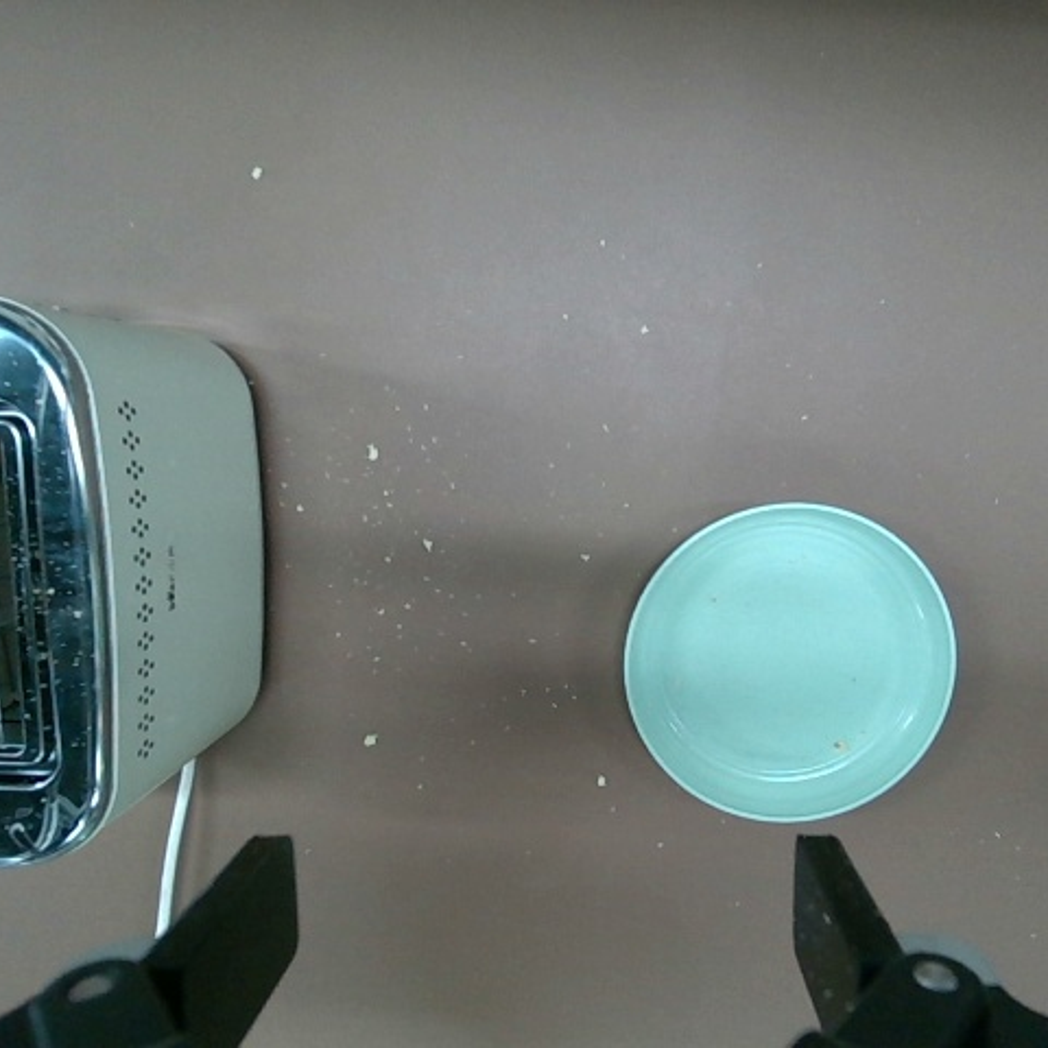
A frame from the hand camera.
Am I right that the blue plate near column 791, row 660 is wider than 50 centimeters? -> No.
